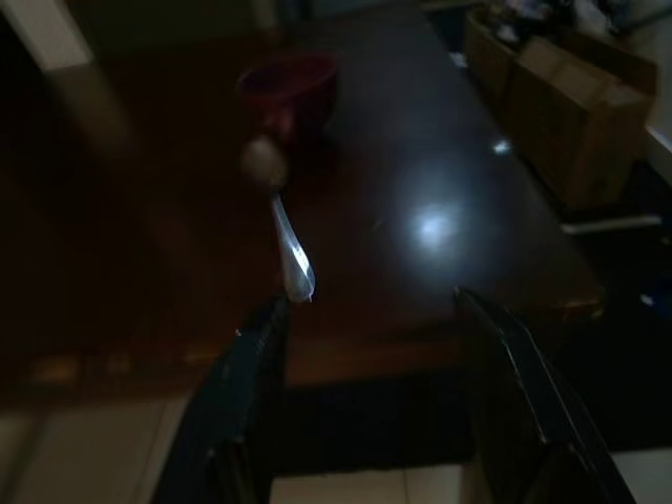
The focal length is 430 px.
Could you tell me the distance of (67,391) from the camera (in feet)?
0.90

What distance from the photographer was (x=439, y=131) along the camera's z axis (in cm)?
39.2

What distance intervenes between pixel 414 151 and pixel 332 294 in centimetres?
17.0

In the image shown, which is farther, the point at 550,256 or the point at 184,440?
the point at 550,256

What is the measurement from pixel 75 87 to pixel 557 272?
2.950 ft

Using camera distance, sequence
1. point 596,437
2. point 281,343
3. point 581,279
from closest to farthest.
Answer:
point 596,437 < point 281,343 < point 581,279

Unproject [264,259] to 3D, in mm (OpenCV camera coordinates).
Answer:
(-52, 6, 300)

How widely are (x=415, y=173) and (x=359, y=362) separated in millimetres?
168

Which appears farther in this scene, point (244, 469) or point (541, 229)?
point (541, 229)

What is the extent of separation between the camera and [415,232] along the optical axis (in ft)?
0.97

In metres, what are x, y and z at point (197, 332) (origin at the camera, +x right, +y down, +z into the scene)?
(-0.085, 0.049, 0.260)

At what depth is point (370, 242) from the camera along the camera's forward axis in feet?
0.97

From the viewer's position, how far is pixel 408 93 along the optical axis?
460 millimetres

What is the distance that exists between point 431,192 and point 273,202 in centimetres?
12.4

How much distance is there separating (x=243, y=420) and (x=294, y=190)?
0.30m

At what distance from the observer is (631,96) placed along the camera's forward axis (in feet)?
3.36

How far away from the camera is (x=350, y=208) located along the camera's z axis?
327mm

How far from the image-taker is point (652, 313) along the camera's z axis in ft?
3.15

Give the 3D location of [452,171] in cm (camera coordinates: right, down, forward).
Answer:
(9.1, -6.4, 34.2)

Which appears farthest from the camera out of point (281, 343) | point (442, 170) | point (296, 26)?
point (296, 26)

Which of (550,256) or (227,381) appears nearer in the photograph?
(227,381)

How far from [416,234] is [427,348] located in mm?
82

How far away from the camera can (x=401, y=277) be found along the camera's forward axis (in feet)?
0.87
